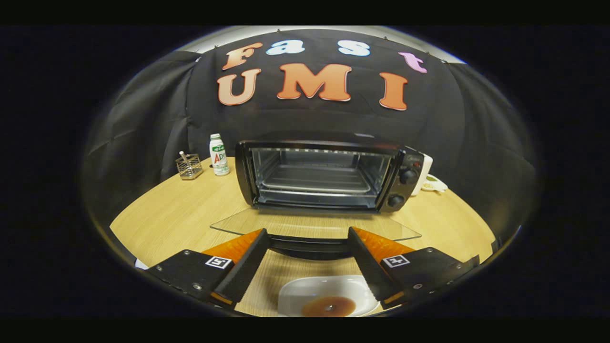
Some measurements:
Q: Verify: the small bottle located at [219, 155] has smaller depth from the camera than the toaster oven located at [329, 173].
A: nope
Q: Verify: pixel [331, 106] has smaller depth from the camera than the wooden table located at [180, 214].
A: nope
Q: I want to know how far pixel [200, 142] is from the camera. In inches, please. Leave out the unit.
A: 37.2
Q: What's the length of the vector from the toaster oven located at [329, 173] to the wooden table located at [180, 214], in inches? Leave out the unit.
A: 16.7
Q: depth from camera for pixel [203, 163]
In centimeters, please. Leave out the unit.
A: 69.7
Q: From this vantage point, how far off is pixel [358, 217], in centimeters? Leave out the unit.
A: 33.3
